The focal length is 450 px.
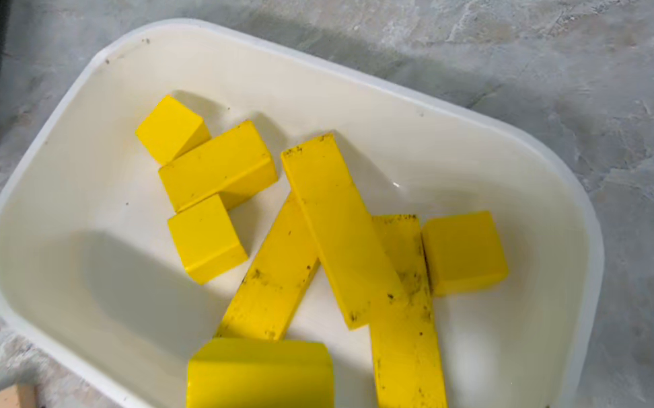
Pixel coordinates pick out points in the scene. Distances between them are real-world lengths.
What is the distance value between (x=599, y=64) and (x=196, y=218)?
0.250m

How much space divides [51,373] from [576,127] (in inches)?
12.55

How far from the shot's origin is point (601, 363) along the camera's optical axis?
0.239 metres

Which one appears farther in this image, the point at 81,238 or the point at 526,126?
the point at 526,126

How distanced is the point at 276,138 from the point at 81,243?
0.127m

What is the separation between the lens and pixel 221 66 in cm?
23.9

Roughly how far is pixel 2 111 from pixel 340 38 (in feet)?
0.790

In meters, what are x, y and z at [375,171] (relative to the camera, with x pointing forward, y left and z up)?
(0.259, -0.025, 0.017)

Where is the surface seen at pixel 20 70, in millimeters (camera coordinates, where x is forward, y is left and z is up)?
(299, 225, 92)

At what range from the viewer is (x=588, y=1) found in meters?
0.313

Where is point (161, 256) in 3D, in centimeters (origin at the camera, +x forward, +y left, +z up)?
(24.9, 9.5, -2.8)

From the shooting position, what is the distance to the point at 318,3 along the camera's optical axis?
0.316 metres

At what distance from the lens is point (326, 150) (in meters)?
0.238

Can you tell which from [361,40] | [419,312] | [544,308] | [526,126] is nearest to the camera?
[544,308]

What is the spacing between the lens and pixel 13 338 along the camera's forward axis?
235mm

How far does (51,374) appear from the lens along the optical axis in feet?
0.749

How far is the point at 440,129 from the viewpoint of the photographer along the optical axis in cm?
21.7

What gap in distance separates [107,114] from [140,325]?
0.110m

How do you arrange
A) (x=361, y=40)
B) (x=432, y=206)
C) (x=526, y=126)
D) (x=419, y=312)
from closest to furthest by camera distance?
1. (x=419, y=312)
2. (x=432, y=206)
3. (x=526, y=126)
4. (x=361, y=40)

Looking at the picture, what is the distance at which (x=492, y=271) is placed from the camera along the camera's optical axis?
219mm

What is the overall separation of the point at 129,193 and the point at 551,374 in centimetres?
22.4

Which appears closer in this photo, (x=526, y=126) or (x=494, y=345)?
(x=494, y=345)
